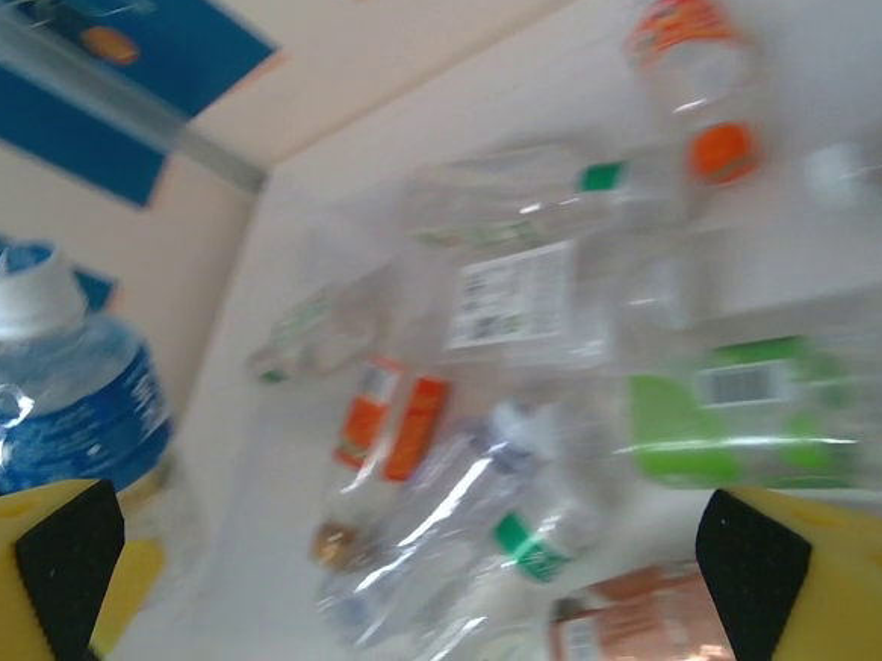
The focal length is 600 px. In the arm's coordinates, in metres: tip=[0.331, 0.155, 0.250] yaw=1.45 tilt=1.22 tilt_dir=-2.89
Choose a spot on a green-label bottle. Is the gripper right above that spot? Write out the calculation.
Green-label bottle: pixel (745, 412)
Spot straight below the gripper: (831, 627)
Gap right in the picture ≈ 0.009 m, after correcting for the viewing angle (in raw pixels, the point is left of the landing spot)
Gap up in the picture ≈ 0.070 m
Picture right, in the arm's axes = (cos(yaw), sin(yaw)) = (cos(1.45), sin(1.45)) = (0.121, 0.993)
Picture up, in the arm's axes = (-sin(yaw), cos(yaw)) = (-0.993, 0.121)
Move = gap right · picture right + gap up · picture up = 0.009 · (0.121, 0.993) + 0.070 · (-0.993, 0.121) = (-0.068, 0.017) m
New position = tip + move = (0.331, 0.155) + (-0.068, 0.017) = (0.263, 0.172) m
Distance to move = √((-0.068)² + 0.017²) = 0.070 m
Lined up (within 0.02 m)? 0.070 ≥ 0.02, so no
